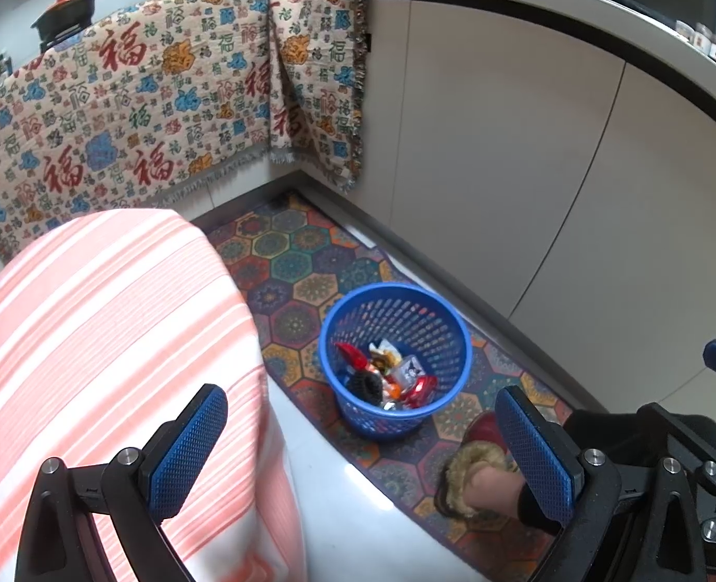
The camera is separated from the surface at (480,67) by 17.6 inches.
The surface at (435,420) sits 25.3 inches from the camera.
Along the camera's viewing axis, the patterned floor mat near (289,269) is 37.3 inches out.
